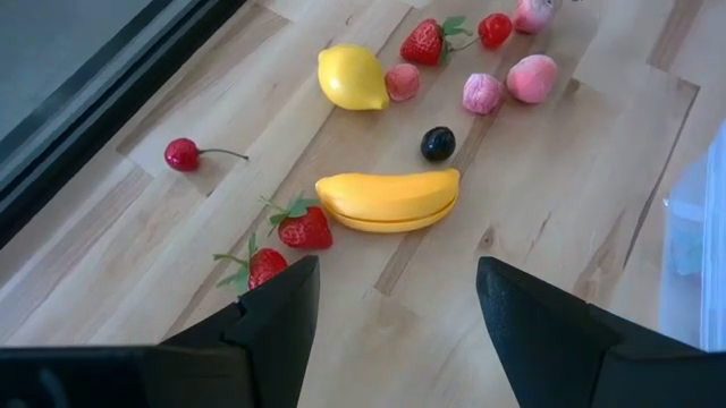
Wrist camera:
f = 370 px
(1) Of the two objects the dark berry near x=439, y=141 and the lemon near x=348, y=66, which is shorter lengthwise in real life?
Solution: The dark berry.
(2) left or right: which way does the red cherry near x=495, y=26 go to reach the lemon?
Solution: Left.
(3) Given that the red cherry won't move, must the banana go left or right to reach it?
Solution: Right.
(4) Do you think the banana is too wide for the gripper fingers if they open to 0.7 inches? Answer yes or no.
Solution: Yes.
(5) Down or up in the picture: which way must the banana go to end up at the dark berry?
Solution: Up.
(6) where is the red cherry near x=495, y=26 relative to the dark berry near x=439, y=141 in camera left/right, up/down, forward/back terms?
Solution: Right 2.0 inches, up 3.8 inches and forward 1.3 inches.
